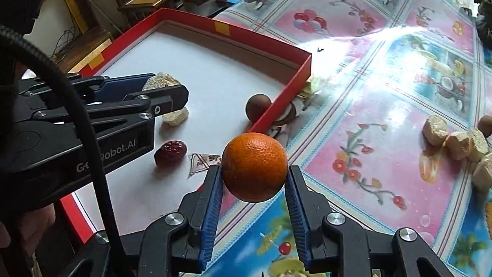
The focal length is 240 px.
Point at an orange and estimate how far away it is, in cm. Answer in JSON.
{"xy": [253, 158], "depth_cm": 10.6}
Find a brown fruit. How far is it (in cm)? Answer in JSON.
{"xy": [172, 151], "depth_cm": 19.4}
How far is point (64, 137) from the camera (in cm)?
7.3
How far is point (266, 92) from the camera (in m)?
0.239
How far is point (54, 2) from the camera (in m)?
1.275
